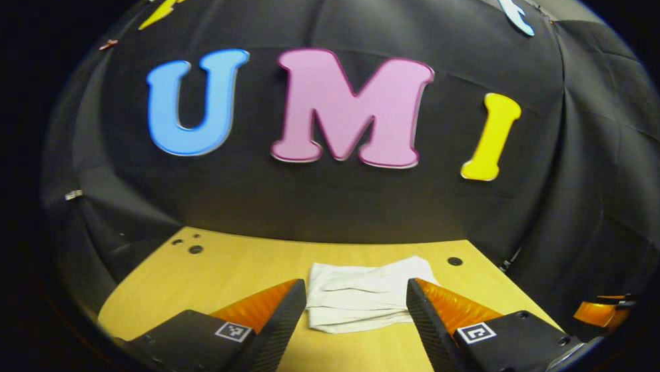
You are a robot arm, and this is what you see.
distance camera to the yellow wooden counter near x=212, y=269 ... 50.6 centimetres
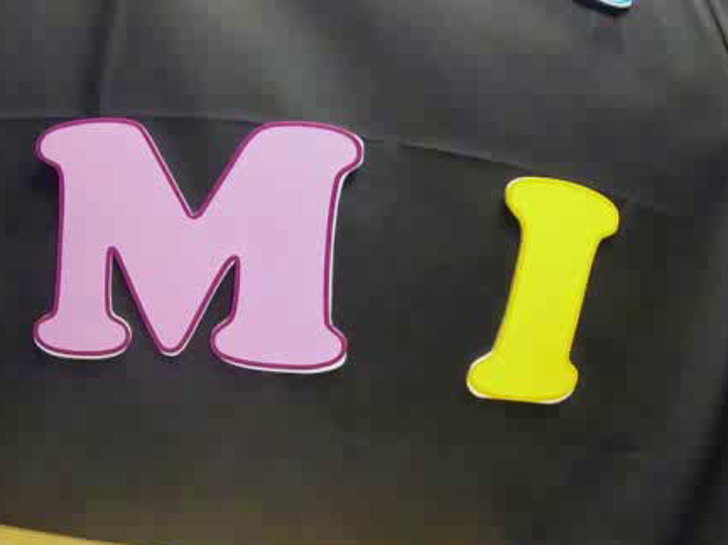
distance camera to the surface at x=647, y=336 ... 68.3 centimetres
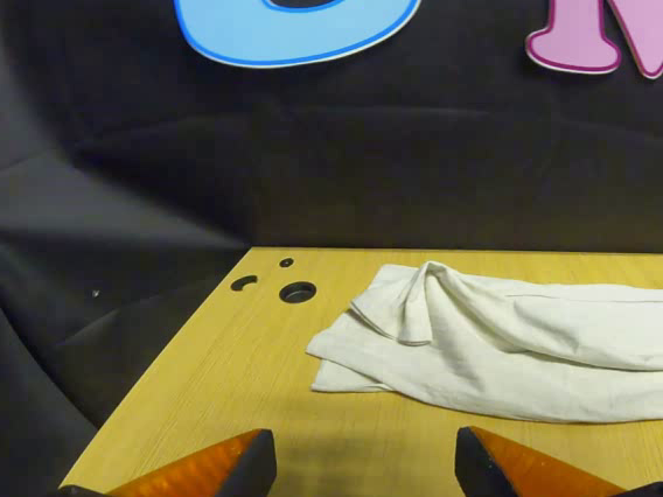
distance camera to the trousers near x=551, y=355 ... 33.4 centimetres
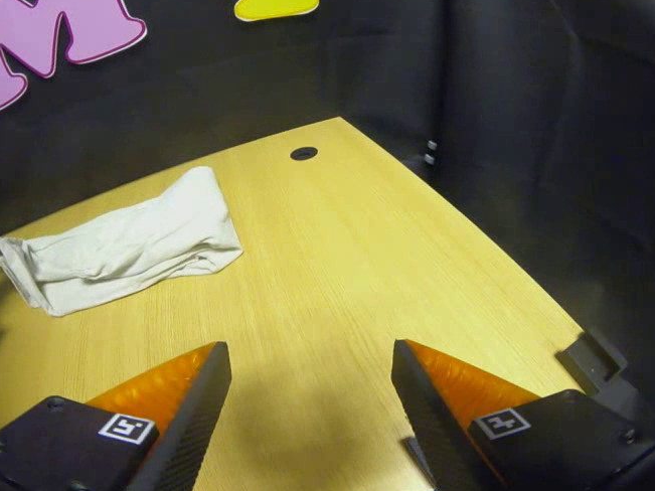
distance camera to the surface at x=567, y=317 ... 26.7 centimetres
